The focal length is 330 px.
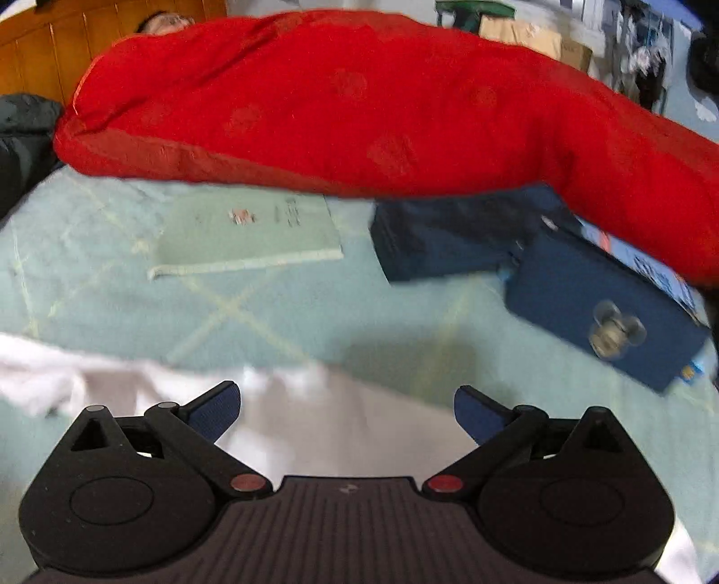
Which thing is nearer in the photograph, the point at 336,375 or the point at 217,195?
the point at 336,375

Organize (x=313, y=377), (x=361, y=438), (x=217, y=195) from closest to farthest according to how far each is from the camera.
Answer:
(x=361, y=438), (x=313, y=377), (x=217, y=195)

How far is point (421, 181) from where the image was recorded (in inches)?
12.74

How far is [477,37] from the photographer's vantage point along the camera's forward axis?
0.424 metres

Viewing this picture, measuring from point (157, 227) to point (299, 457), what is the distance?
300mm

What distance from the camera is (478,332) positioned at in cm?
24.2

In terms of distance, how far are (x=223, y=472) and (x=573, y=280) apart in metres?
0.252

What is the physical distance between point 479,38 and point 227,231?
1.797 feet

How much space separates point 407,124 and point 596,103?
25.9 cm

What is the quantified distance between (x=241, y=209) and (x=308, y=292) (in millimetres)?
157

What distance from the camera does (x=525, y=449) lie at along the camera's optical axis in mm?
70

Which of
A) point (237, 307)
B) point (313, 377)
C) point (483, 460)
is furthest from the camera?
point (237, 307)

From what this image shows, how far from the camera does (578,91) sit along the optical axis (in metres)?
0.281

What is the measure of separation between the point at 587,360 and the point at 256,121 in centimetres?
43.0

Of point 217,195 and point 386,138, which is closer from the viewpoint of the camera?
point 386,138

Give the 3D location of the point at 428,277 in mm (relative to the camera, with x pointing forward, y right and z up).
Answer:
(274, 67, 26)

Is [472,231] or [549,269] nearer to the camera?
[549,269]

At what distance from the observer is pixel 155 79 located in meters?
0.431

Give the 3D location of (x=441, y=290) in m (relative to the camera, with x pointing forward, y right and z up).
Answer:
(0.271, 0.078, 0.015)

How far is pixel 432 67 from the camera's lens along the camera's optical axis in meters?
0.347

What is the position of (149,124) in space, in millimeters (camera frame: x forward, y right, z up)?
(376, -292, 273)

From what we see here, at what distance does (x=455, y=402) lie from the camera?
0.407 ft

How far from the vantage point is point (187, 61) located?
17.26 inches
